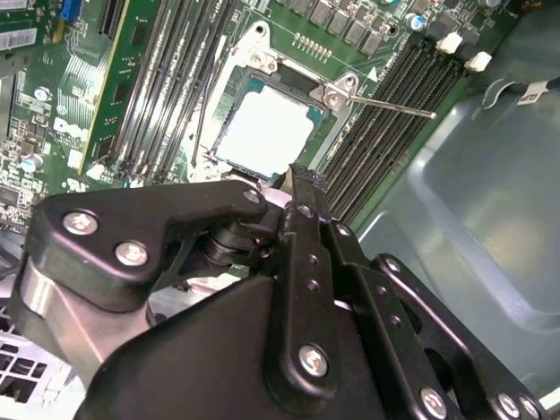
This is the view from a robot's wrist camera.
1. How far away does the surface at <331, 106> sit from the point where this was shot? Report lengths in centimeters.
20.0 cm, roughly.
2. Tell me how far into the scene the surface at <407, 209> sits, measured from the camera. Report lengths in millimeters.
216 mm or so.
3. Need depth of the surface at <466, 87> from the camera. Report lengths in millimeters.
Around 203 mm.
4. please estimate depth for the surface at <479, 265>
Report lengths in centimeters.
Roughly 15.8 cm from the viewpoint.
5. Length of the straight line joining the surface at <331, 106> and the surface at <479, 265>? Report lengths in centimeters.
11.1 cm or so.
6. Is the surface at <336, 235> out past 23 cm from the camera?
No
